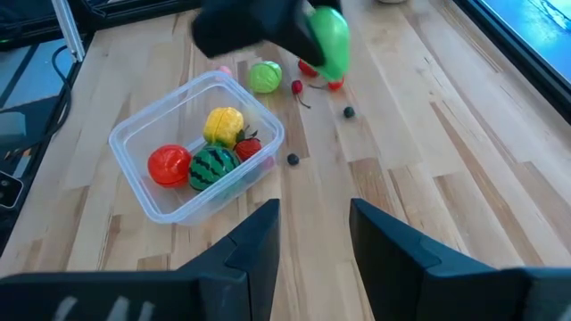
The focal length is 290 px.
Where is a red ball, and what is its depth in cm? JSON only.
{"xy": [169, 159], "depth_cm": 34.3}
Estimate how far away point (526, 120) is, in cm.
37.0
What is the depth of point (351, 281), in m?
0.291
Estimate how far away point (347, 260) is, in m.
0.303
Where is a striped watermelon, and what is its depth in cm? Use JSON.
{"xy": [215, 160], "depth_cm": 33.5}
